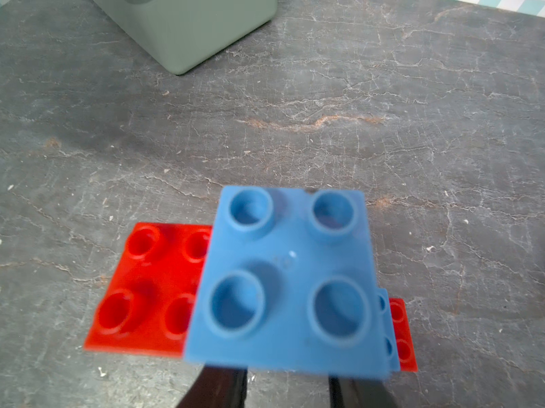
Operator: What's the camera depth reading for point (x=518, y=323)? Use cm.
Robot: about 18.0 centimeters
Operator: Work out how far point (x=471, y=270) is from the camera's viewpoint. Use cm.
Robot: about 19.7 centimeters
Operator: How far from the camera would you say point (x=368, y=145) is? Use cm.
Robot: about 25.4 centimeters
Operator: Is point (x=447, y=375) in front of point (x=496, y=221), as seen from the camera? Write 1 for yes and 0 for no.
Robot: 1
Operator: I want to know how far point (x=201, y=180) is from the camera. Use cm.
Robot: about 25.0 centimeters
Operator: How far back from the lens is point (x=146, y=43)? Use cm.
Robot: about 29.1 centimeters
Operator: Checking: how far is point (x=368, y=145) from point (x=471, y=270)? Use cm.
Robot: about 14.7 centimeters
